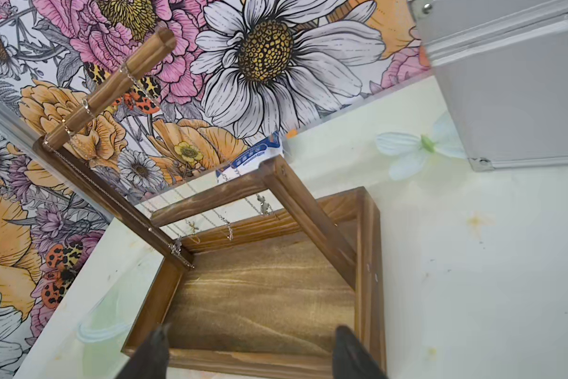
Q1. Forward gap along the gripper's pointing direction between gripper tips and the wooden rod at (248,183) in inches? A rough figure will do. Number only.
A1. 5

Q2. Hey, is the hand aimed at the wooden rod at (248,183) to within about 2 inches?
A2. Yep

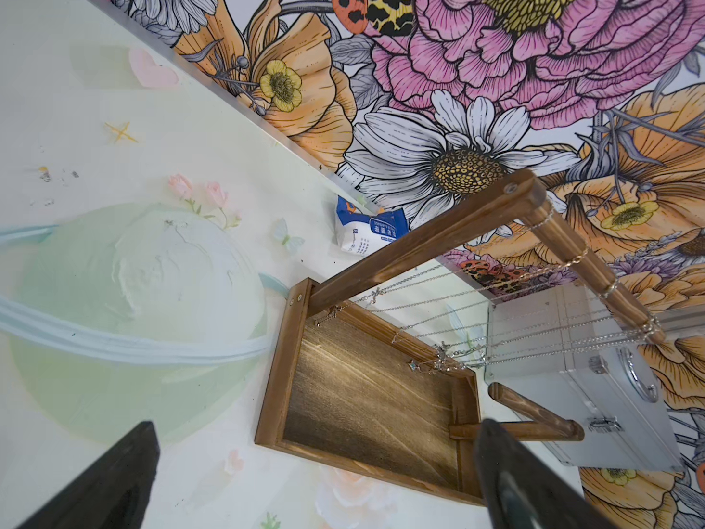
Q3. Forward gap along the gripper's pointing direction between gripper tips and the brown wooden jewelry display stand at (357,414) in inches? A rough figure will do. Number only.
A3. 7

